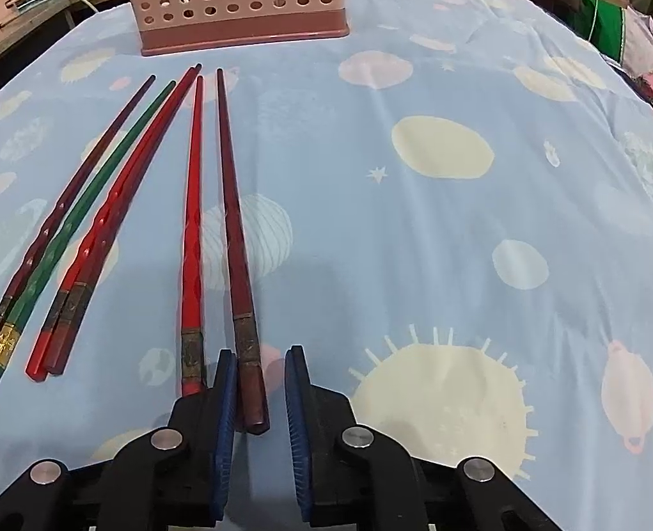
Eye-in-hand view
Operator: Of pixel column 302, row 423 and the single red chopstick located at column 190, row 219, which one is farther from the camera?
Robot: the single red chopstick located at column 190, row 219
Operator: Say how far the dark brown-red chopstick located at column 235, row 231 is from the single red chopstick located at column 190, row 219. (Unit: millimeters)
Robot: 23 millimeters
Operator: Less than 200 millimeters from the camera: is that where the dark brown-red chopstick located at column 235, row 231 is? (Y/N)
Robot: Y.
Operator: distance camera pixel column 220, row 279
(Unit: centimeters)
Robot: I'd say 14.4 centimeters.
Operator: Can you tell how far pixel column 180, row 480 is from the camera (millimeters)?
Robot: The depth is 64 millimeters.
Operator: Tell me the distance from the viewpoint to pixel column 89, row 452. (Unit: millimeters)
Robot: Approximately 103 millimeters.
